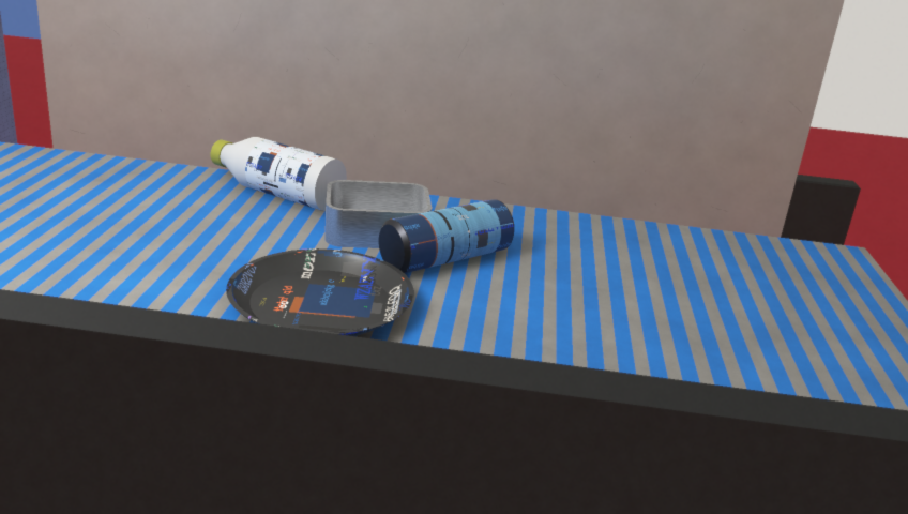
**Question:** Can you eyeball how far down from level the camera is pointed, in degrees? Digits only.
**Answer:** 25

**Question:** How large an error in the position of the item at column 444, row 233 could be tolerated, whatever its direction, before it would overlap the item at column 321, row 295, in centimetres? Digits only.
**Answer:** 0.9

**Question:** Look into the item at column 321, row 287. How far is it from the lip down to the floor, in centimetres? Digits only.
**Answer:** 1.3

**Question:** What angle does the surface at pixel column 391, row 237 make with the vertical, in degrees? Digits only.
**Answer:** 0

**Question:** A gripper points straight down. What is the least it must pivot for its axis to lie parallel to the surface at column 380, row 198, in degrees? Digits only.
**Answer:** 0

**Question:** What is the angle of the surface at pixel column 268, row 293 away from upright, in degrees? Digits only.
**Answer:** 90

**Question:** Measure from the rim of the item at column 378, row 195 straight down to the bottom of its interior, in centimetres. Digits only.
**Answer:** 3.6

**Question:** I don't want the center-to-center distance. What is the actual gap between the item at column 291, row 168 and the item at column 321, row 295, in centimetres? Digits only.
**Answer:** 11.8

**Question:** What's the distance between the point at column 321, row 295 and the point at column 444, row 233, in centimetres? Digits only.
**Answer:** 13.4

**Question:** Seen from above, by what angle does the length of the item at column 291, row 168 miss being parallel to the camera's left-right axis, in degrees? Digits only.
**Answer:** 29

